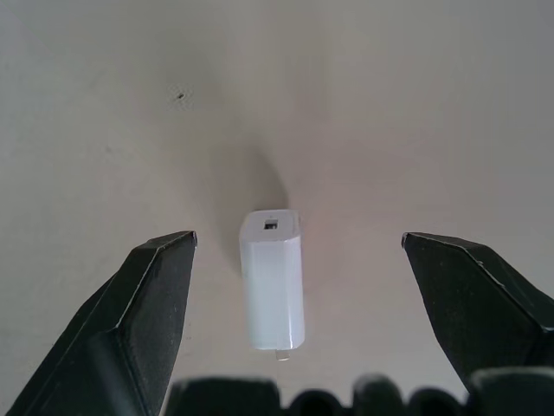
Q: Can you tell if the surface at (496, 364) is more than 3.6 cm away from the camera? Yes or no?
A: Yes
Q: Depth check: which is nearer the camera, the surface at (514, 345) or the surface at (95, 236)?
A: The surface at (514, 345)
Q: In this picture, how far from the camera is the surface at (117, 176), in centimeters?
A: 14.9 cm
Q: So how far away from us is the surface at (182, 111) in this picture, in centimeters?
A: 14.1 cm
